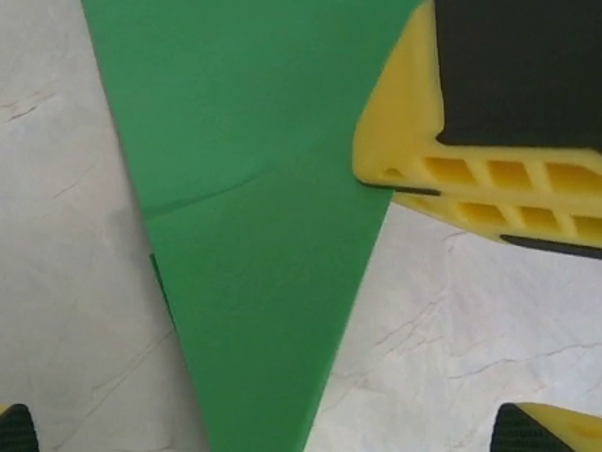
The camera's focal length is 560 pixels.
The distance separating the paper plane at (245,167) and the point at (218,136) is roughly 1.4cm.
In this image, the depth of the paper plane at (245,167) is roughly 16.1cm.
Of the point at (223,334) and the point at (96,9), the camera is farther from the point at (96,9).
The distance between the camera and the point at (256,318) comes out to 14.4cm.
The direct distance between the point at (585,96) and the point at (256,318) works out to 9.0cm.
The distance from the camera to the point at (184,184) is 16.4cm.
